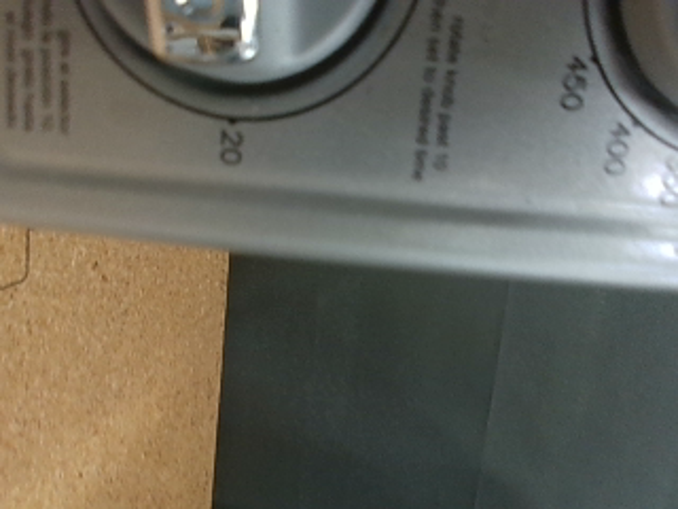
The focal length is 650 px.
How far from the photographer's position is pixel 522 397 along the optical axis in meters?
0.437

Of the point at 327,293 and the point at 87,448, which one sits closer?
the point at 87,448

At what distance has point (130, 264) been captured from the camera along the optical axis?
311mm

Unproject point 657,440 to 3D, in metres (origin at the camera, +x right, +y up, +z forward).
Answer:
(0.201, -0.123, 0.426)

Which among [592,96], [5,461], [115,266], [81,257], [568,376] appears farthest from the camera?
[568,376]

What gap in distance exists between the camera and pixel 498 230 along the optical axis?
0.081 metres

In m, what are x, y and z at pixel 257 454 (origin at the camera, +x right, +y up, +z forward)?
(-0.068, -0.151, 0.483)

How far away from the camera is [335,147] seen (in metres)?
0.080

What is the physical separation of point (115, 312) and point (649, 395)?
0.330 meters

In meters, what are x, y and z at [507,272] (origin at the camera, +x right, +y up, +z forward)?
(0.020, -0.003, 0.084)

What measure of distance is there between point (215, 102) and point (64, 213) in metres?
0.025

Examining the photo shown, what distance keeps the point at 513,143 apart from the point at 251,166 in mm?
32

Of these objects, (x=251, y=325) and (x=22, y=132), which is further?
(x=251, y=325)

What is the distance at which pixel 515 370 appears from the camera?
434 mm

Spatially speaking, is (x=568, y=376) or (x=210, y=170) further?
(x=568, y=376)

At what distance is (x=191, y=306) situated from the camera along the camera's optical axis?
0.398m

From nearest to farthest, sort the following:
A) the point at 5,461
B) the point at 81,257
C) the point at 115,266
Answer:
1. the point at 5,461
2. the point at 81,257
3. the point at 115,266

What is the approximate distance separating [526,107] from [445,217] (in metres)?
0.016

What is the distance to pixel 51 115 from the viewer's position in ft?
0.264

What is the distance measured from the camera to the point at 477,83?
0.256 ft

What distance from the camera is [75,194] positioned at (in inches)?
3.25

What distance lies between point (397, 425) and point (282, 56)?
0.414 metres

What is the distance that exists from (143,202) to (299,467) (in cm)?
43.0
